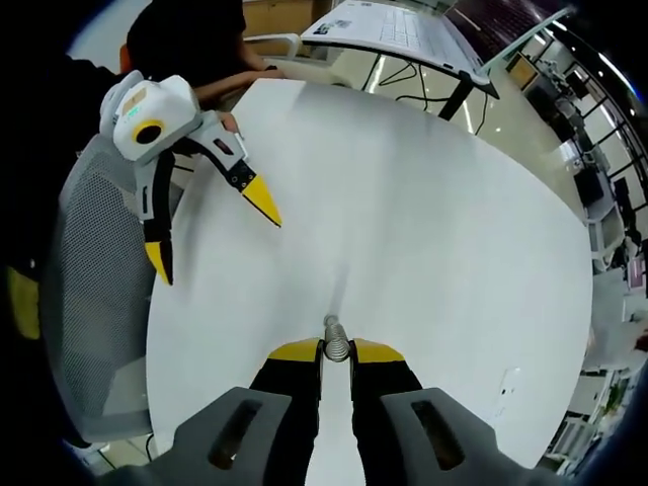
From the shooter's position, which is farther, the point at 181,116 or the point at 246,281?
the point at 246,281

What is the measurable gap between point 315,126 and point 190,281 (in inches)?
11.14

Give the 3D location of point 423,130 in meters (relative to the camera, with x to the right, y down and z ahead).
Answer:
(0.162, -0.205, 0.312)

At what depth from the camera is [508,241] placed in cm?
27.9

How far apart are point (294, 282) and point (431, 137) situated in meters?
0.326

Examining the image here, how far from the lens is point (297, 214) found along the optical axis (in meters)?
0.256

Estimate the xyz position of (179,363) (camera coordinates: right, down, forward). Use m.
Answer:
(-0.199, 0.154, 0.197)

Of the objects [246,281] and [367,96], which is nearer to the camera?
[246,281]

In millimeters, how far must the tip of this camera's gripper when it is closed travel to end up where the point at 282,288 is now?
125

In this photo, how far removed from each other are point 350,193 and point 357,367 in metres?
0.224

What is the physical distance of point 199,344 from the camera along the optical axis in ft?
0.682

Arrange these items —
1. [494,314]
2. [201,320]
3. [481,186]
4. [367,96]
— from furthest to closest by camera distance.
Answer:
[367,96], [481,186], [494,314], [201,320]

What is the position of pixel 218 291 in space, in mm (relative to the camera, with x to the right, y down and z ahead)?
(-135, 53, 226)

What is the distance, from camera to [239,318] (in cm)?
22.2

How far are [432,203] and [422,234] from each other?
0.054m

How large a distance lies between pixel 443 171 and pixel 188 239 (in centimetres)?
38.7

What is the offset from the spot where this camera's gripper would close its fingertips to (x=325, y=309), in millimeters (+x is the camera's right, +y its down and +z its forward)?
(-11, 8, 108)

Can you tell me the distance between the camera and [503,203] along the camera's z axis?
296mm

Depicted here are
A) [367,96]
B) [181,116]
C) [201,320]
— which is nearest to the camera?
[181,116]

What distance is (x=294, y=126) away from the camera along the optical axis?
289mm

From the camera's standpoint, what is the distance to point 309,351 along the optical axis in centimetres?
9.1

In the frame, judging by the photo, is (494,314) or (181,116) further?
(494,314)

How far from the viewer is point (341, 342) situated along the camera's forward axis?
0.395 ft

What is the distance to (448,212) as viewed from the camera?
276 mm

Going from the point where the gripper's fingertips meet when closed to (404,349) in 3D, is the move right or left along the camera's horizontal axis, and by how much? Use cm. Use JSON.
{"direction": "right", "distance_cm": 8.5}

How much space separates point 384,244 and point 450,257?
9.9 centimetres

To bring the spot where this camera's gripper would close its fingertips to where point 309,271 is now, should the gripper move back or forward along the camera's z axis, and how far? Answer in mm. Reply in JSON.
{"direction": "forward", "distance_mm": 116}
